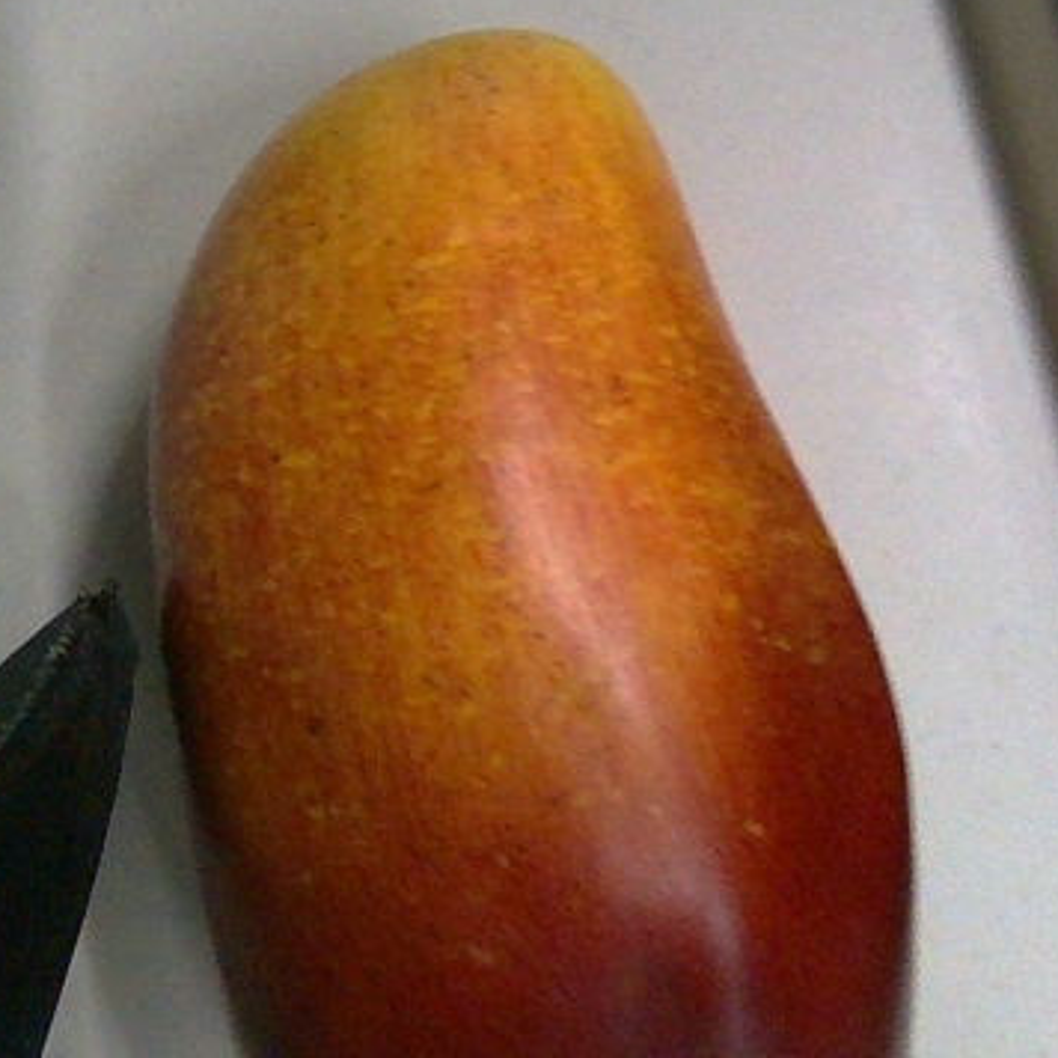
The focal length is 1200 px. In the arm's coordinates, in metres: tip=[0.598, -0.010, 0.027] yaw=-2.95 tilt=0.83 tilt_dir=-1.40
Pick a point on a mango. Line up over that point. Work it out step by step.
Mango: pixel (512, 613)
Where the gripper would land: (615, 639)
Offset right in the picture: about -0.009 m
Offset up in the picture: about 0.001 m
Picture right, in the arm's axes = (cos(yaw), sin(yaw)) = (cos(-2.95), sin(-2.95)) = (-0.982, -0.190)
Picture up, in the arm's axes = (-sin(yaw), cos(yaw)) = (0.190, -0.982)
Move = offset right * picture right + offset up * picture up = -0.009 * (-0.982, -0.190) + 0.001 * (0.190, -0.982) = (0.009, 0.001) m
Goal = tip + move = (0.598, -0.010) + (0.009, 0.001) = (0.607, -0.009) m
Distance to move = sqrt(0.009^2 + 0.001^2) = 0.009 m
Already lined up (within 0.02 m)? 0.009 < 0.02, so yes
